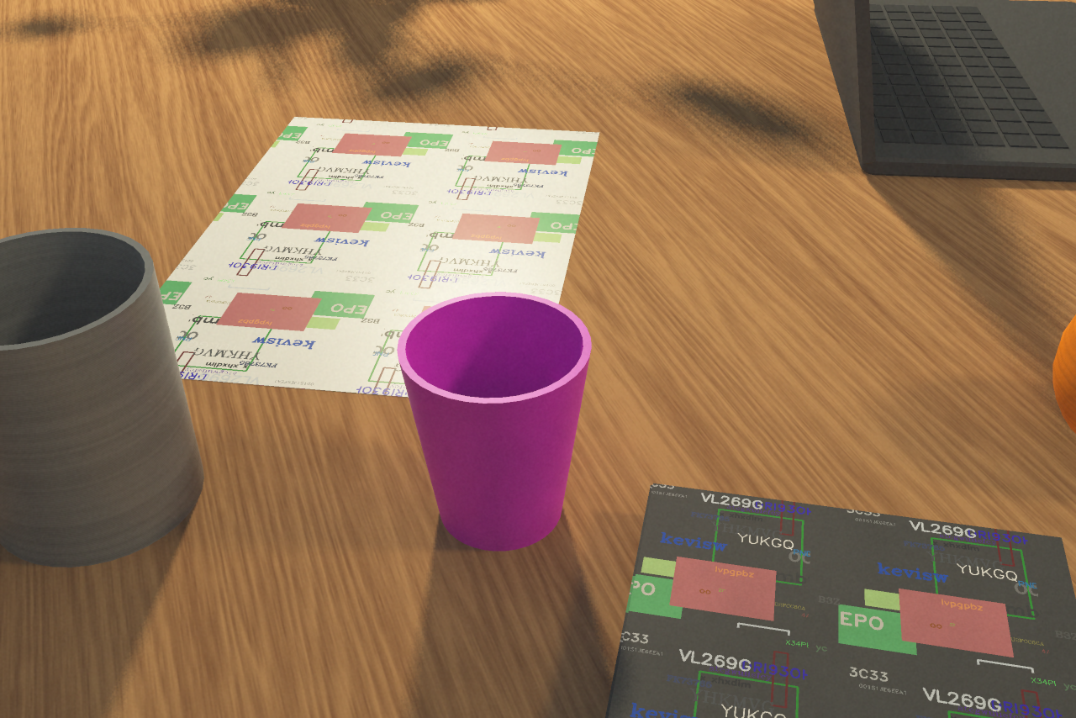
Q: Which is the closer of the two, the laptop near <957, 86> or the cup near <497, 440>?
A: cup
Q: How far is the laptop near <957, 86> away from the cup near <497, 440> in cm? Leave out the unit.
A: 53.1
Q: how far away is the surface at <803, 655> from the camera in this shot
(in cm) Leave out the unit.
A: 37.0
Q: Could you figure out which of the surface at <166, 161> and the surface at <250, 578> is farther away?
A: surface at <166, 161>
